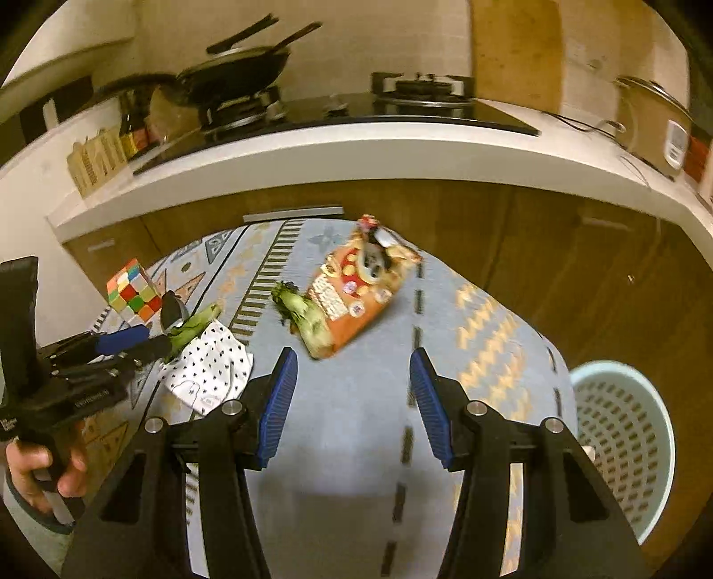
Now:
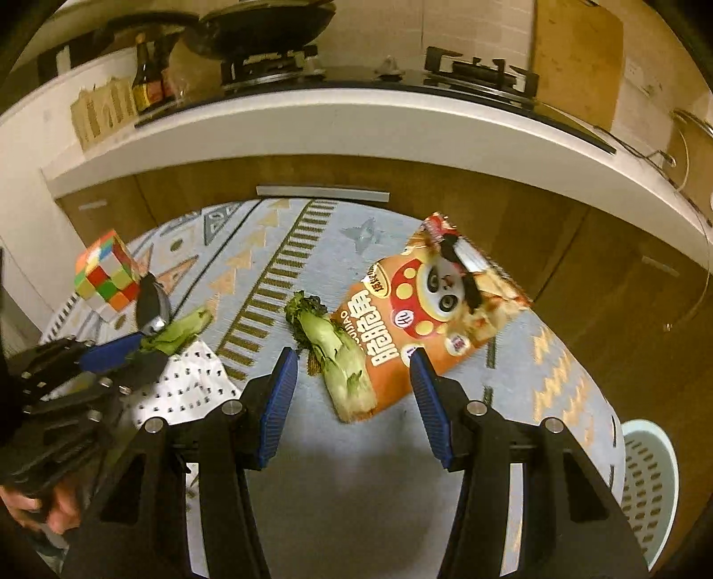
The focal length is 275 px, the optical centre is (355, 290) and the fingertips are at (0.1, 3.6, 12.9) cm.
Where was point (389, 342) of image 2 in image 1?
[341, 304]
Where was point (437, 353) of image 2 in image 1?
[370, 303]
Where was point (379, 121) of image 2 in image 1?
[329, 153]
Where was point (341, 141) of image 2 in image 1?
[301, 174]
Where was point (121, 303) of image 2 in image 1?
[148, 314]
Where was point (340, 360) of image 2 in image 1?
[307, 316]
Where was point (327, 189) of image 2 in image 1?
[297, 210]
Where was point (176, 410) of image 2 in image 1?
[199, 373]
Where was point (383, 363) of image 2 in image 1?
[338, 318]
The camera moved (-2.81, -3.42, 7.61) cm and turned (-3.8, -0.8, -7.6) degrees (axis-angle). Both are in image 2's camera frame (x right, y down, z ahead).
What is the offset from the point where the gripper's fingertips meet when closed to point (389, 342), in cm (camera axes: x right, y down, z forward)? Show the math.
Match in image 1: (341, 304)
Lens distortion: small
Without the rotation = (341, 304) rotated by (3.8, 0.8, 7.6) degrees = (344, 284)
Parallax in y = 284 − 342 = -58 px
Pixels from centre = 284 − 290 = -6 px
Depth = (focal length × move down − pixels from centre × move ahead) ÷ parallax = (275 × (-3.42) − (-6) × 7.61) ÷ (-58) = (-940.5 − (-45.66)) ÷ (-58) = -894.84 ÷ (-58) = 15.4 cm
Right of the camera = (x − centre x) × depth ÷ focal length = (389 − 355) × 15.4 ÷ 275 = 1.9 cm
Down from the camera = (y − centre y) × depth ÷ focal length = (342 − 290) × 15.4 ÷ 275 = 2.9 cm
Offset = (right, down, depth) − fingertips = (1.9, 2.9, 15.4) − (0.1, 3.6, 12.9) = (1.8, -0.7, 2.5) cm
Would the fingertips close on that exact spot? no
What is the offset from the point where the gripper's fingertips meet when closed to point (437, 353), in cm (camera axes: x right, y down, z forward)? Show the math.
Match in image 1: (370, 303)
Lens distortion: small
Without the rotation = (370, 303) rotated by (3.8, 0.8, 7.6) degrees = (373, 287)
Parallax in y = 287 − 353 = -66 px
Pixels from centre = 287 − 290 = -3 px
Depth = (focal length × move down − pixels from centre × move ahead) ÷ parallax = (275 × (-3.42) − (-3) × 7.61) ÷ (-66) = (-940.5 − (-22.83)) ÷ (-66) = -917.67 ÷ (-66) = 13.9 cm
Right of the camera ≈ 4.4 cm
Down from the camera ≈ 3.4 cm
Offset = (right, down, depth) − fingertips = (4.4, 3.4, 13.9) − (0.1, 3.6, 12.9) = (4.3, -0.2, 1.0) cm
Would the fingertips close on that exact spot? maybe
